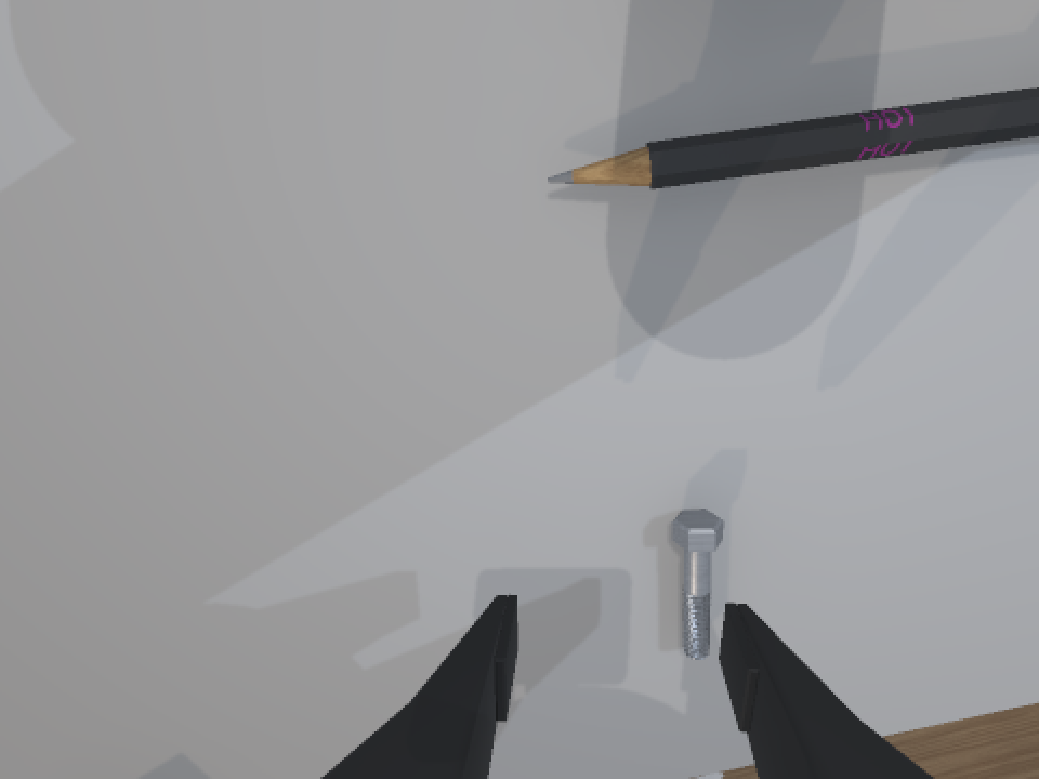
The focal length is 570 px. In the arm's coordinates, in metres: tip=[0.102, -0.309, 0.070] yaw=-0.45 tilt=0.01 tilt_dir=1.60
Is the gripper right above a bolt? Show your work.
Bolt: pixel (698, 544)
Going straight down, the gripper lands at: (614, 542)
Offset right in the image ≈ 0.022 m
Offset up in the image ≈ 0.009 m
Image right, in the arm's axes = (cos(yaw), sin(yaw)) = (cos(-0.45), sin(-0.45)) = (0.900, -0.435)
Image up, in the arm's axes = (-sin(yaw), cos(yaw)) = (0.435, 0.900)
Move = offset right × image right + offset up × image up = 0.022 × (0.900, -0.435) + 0.009 × (0.435, 0.900) = (0.024, -0.001) m
New position = tip + move = (0.102, -0.309) + (0.024, -0.001) = (0.126, -0.310) m
Length of the move = √(0.024² + (-0.001)²) = 0.024 m
Lined up (within 0.02 m)? 0.024 ≥ 0.02, so no
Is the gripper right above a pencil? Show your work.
Pencil: pixel (875, 135)
Going straight down, the gripper lands at: (614, 542)
Offset right in the image ≈ 0.053 m
Offset up in the image ≈ 0.112 m
Image right, in the arm's axes = (cos(yaw), sin(yaw)) = (cos(-0.45), sin(-0.45)) = (0.900, -0.435)
Image up, in the arm's axes = (-sin(yaw), cos(yaw)) = (0.435, 0.900)
Move = offset right × image right + offset up × image up = 0.053 × (0.900, -0.435) + 0.112 × (0.435, 0.900) = (0.096, 0.078) m
New position = tip + move = (0.102, -0.309) + (0.096, 0.078) = (0.198, -0.231) m
Length of the move = √(0.096² + 0.078²) = 0.124 m
Lined up (within 0.02 m)? 0.124 ≥ 0.02, so no
